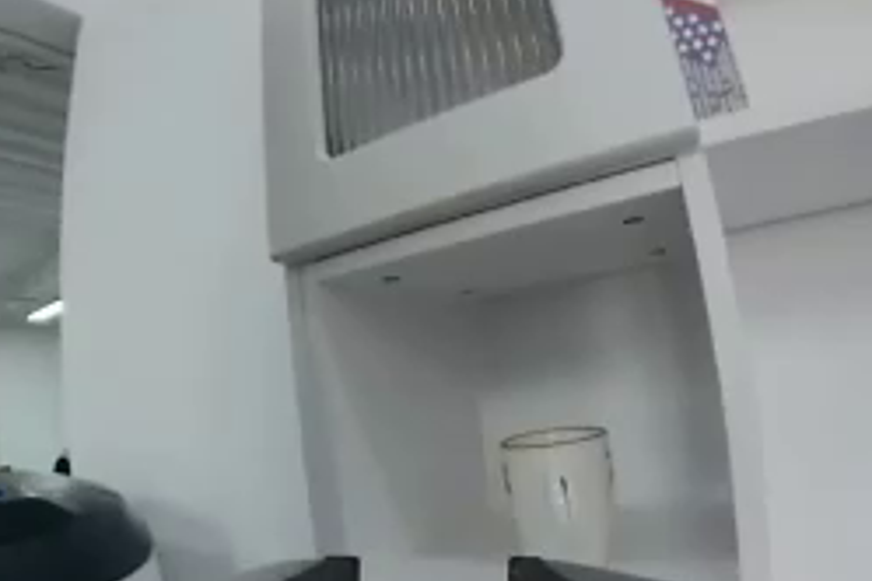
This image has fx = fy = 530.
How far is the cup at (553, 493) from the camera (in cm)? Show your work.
Physical size ≈ 7.5 cm
Endpoints: (502, 493), (611, 493)
Size in the image = 611 - 502 = 109 px
Distance = focal length · physical size / size in the image = 530 · 7.5 / 109 = 36.5 cm
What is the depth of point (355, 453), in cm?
39.0
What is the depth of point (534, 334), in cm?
54.6
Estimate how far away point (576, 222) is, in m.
0.315
